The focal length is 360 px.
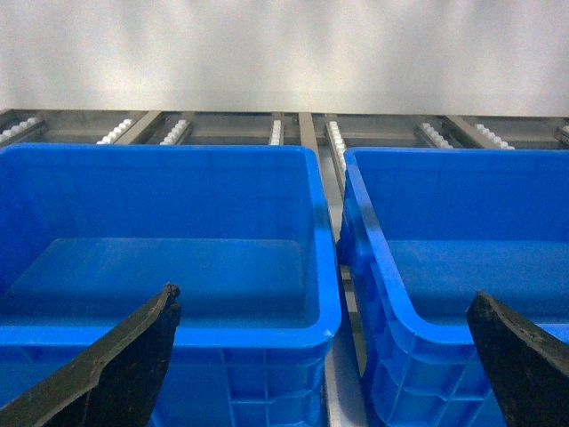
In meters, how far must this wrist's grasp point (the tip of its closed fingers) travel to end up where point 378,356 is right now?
0.24

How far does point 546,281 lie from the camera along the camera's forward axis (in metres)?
0.51

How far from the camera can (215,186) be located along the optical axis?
51.3 centimetres

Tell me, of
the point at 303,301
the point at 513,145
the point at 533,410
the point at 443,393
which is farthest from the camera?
the point at 513,145

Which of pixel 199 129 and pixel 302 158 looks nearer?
pixel 302 158

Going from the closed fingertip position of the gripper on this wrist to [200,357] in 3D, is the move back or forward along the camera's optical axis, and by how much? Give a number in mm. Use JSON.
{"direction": "forward", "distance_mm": 145}

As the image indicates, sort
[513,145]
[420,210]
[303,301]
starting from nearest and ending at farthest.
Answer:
[303,301] < [420,210] < [513,145]

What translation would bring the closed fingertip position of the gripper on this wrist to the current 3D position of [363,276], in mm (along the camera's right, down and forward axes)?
(64, 31, 261)

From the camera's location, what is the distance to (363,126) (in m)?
1.08

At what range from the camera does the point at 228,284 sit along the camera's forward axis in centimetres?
49.7

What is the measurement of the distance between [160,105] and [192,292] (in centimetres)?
77.6

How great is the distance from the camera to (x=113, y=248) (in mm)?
550

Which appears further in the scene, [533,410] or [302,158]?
[302,158]

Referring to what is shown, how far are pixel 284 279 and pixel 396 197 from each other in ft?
0.66

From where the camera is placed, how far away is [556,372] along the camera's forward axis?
71 mm

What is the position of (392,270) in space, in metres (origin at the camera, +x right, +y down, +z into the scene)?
(0.082, 0.039, 0.288)

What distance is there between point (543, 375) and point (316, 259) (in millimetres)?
231

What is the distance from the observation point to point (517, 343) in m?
0.08

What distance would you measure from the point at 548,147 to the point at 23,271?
1.29m

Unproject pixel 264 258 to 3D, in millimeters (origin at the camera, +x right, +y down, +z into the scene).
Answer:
(-39, 53, 534)

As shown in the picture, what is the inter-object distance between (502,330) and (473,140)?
979 millimetres

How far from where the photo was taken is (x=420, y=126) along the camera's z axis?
1063 millimetres

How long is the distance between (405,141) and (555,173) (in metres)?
0.58

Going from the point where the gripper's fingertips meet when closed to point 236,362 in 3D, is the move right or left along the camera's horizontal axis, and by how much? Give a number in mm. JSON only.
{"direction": "left", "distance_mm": 46}

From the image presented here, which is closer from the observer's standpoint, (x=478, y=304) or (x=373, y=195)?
(x=478, y=304)

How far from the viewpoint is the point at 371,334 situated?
1.125 feet

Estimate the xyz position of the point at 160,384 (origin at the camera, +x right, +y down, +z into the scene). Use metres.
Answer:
(-0.033, 0.041, 0.091)
